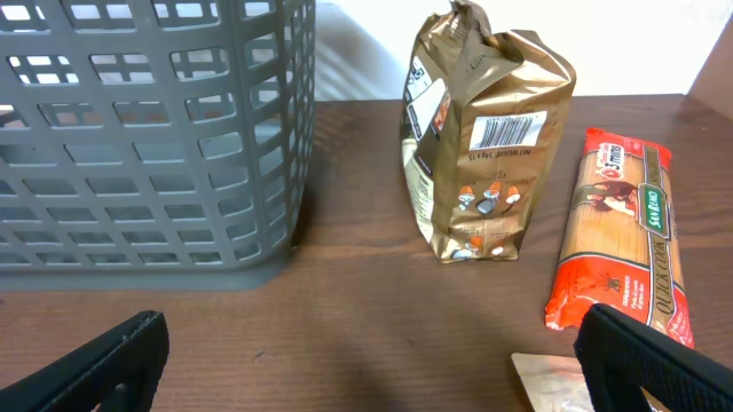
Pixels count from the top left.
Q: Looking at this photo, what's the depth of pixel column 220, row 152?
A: 21.4 cm
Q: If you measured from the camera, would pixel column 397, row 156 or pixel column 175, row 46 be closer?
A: pixel column 175, row 46
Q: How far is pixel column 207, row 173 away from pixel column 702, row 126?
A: 64.7 cm
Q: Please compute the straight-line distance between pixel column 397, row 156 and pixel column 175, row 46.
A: 33.0 cm
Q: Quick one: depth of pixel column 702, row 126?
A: 51.5 cm
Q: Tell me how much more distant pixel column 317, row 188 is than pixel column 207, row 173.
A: 20.5 cm
